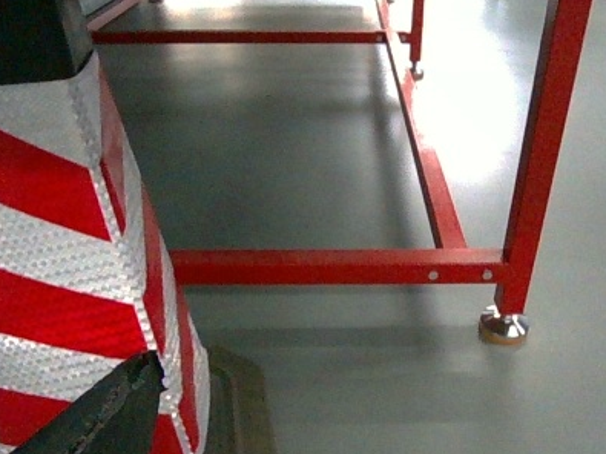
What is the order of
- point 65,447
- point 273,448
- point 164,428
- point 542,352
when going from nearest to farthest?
point 65,447
point 164,428
point 273,448
point 542,352

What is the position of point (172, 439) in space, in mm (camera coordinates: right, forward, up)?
(-127, 613, -209)

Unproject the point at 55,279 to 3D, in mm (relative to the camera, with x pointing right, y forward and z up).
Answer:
(-203, 523, -44)

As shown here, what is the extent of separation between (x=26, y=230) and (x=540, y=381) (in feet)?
2.241

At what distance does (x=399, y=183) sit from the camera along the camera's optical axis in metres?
1.362

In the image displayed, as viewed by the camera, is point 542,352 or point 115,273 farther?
point 542,352

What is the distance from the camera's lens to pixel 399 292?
1028 millimetres

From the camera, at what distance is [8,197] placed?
0.491 m

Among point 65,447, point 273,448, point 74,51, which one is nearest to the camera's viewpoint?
point 65,447

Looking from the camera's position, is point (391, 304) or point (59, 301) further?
point (391, 304)

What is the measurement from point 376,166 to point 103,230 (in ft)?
3.269

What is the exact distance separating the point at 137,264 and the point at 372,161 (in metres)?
0.987

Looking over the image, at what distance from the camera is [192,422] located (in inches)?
25.36

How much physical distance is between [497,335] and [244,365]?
0.376 metres

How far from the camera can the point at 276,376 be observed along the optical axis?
0.878 meters

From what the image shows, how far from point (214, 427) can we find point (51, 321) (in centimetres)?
28.2

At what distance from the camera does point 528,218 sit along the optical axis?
81.0 centimetres

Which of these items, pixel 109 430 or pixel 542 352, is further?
pixel 542 352

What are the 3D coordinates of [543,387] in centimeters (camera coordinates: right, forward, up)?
(33.5, 83.0, -22.4)

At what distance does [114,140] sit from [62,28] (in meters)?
0.111

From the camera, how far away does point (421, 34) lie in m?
1.887

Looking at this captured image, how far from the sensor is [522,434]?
767 millimetres

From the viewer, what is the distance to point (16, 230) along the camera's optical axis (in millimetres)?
503
